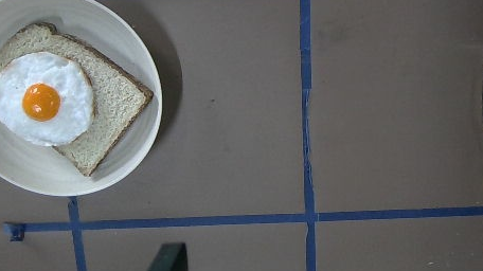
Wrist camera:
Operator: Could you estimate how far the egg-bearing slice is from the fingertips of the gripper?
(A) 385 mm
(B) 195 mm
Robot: A
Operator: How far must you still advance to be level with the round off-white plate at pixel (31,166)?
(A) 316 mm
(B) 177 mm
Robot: A
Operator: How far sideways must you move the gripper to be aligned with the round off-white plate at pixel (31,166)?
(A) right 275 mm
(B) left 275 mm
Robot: B
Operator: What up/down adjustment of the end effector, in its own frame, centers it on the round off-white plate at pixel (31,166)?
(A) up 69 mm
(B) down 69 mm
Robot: B
